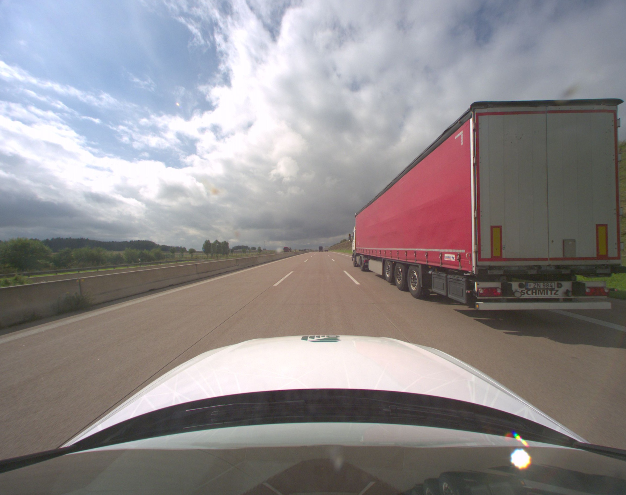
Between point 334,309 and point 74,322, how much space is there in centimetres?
574

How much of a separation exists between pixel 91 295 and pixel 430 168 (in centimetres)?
976

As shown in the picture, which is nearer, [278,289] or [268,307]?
[268,307]

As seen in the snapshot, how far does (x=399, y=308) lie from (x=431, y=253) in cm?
154

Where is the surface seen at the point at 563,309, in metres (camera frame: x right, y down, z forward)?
(4.19, 1.06, 3.99)

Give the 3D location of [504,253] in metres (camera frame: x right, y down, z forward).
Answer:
(2.76, 0.11, 3.45)

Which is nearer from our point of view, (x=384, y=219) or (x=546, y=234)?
(x=546, y=234)

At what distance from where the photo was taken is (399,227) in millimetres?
8051

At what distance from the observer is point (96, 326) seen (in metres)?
4.81

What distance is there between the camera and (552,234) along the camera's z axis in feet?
10.2

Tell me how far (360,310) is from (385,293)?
8.00ft

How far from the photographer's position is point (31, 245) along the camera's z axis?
52.2m

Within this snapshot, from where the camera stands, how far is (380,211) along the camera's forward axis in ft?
34.7

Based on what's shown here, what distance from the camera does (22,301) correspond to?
5275 mm

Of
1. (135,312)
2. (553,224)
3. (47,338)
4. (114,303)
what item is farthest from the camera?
(114,303)

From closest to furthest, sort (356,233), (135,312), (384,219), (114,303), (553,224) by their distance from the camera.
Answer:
1. (553,224)
2. (135,312)
3. (114,303)
4. (384,219)
5. (356,233)

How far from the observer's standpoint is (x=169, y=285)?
399 inches

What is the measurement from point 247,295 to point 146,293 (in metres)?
3.95

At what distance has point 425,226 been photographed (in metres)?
6.07

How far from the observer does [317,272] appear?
49.3 ft

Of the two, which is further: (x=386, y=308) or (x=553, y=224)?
(x=386, y=308)

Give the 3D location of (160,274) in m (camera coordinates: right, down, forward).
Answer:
(-6.59, 1.19, 9.86)

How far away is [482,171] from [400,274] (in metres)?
4.78
